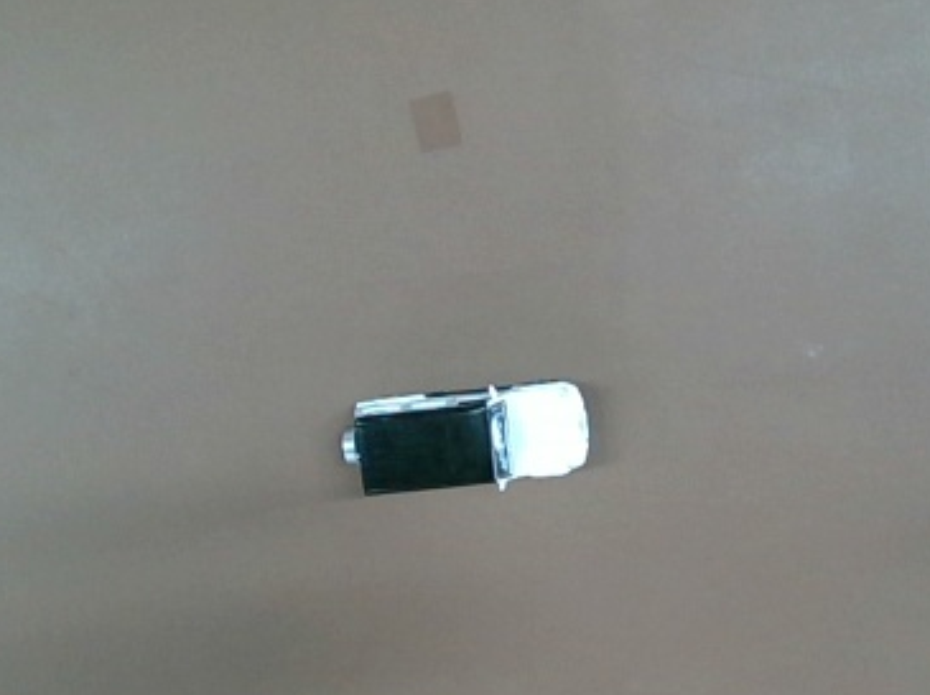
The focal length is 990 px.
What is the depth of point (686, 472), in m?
0.567
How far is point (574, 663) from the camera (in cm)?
58.4
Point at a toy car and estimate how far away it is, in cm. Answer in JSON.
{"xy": [424, 441], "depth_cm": 52.8}
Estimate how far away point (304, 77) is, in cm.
54.0
